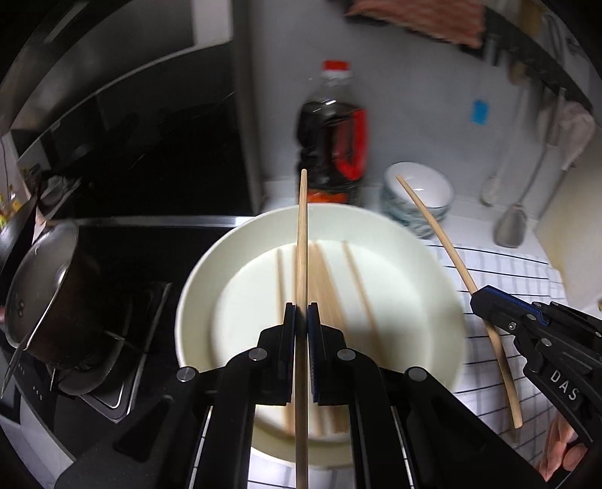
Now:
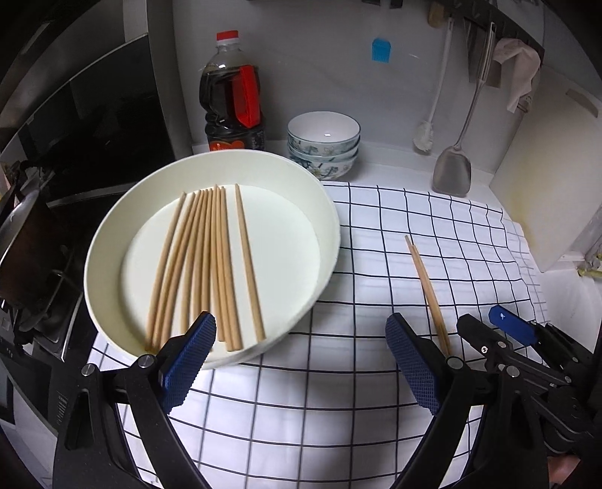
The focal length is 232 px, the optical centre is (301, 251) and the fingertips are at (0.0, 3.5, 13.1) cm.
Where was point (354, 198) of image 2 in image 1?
[444, 259]
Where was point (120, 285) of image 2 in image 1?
[211, 347]
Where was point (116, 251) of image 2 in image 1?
[204, 307]
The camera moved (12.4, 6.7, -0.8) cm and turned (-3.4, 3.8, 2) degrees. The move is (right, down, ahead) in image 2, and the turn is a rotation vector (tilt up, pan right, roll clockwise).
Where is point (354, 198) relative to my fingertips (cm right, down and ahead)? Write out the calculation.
Match in image 1: (444, 259)
Lens distortion: too large to triangulate
Depth ≈ 33.8 cm
Right of the camera ≈ 8.1 cm
Down from the camera ≈ -8.0 cm
From the fingertips = (right, down, depth) - fingertips = (8.1, -8.0, 33.8) - (0.0, 3.5, 13.1) = (8.1, -11.5, 20.7) cm
Is that point where the fingertips would close? no
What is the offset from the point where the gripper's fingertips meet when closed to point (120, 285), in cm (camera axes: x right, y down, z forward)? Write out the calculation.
Match in image 1: (211, 347)
Lens distortion: too large to triangulate
Depth ≈ 22.2 cm
Right of the camera ≈ -22.6 cm
Down from the camera ≈ 4.3 cm
From the fingertips = (right, down, depth) - fingertips = (-22.6, 4.3, 22.2) - (0.0, 3.5, 13.1) = (-22.6, 0.8, 9.1) cm
Is that point where the fingertips would close? no
